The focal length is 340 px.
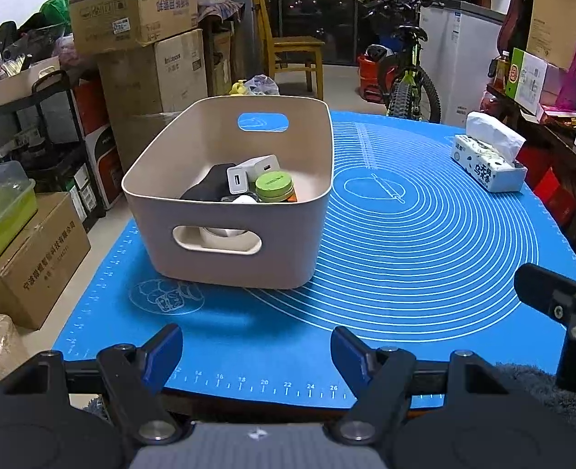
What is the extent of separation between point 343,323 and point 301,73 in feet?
9.608

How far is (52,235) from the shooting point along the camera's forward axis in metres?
0.859

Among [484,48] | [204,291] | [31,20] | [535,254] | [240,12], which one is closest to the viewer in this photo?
[204,291]

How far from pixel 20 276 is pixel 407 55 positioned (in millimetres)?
1463

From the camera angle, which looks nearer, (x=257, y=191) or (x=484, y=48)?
(x=257, y=191)

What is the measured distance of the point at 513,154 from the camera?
1.617ft

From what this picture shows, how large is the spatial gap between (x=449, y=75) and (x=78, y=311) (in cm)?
181.5

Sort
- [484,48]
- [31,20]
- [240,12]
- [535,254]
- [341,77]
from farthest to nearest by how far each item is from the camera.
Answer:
1. [341,77]
2. [240,12]
3. [484,48]
4. [31,20]
5. [535,254]

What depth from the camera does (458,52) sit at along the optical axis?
1.348 meters

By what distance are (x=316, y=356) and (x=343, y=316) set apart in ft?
0.182

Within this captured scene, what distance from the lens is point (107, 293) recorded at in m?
0.343

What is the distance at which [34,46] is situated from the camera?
31.94 inches

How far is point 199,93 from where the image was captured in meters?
1.302

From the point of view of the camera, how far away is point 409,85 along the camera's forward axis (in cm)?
93.5

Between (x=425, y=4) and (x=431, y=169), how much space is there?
1.332m

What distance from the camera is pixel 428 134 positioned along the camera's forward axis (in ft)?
2.346

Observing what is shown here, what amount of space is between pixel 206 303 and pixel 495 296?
0.332 metres

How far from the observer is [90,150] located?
3.568 ft

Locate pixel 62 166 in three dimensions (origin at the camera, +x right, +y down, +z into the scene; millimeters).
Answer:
(-756, -241, 955)

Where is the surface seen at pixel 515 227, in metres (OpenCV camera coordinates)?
(0.362, -0.015, 0.453)

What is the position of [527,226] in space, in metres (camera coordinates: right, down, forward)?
(0.395, -0.019, 0.458)

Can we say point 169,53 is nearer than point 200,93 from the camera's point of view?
Yes

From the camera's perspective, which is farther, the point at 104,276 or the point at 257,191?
the point at 257,191
